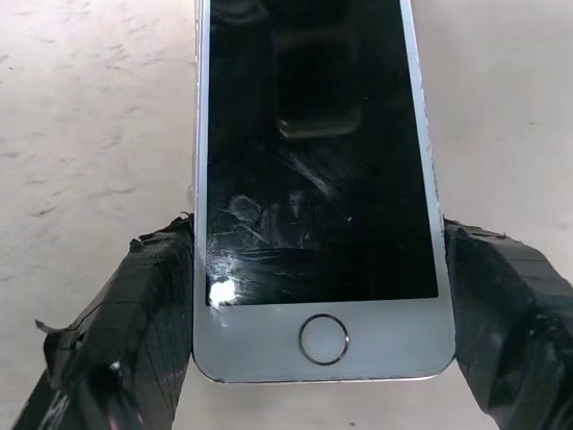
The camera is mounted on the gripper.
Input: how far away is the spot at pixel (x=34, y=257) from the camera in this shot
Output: 114 millimeters
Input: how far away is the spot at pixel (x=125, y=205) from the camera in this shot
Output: 115 millimeters
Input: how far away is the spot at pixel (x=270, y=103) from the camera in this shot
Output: 98 millimeters
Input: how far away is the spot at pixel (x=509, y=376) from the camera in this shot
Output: 69 millimeters
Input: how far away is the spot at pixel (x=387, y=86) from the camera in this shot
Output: 98 millimeters
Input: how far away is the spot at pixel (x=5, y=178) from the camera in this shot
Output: 115 millimeters
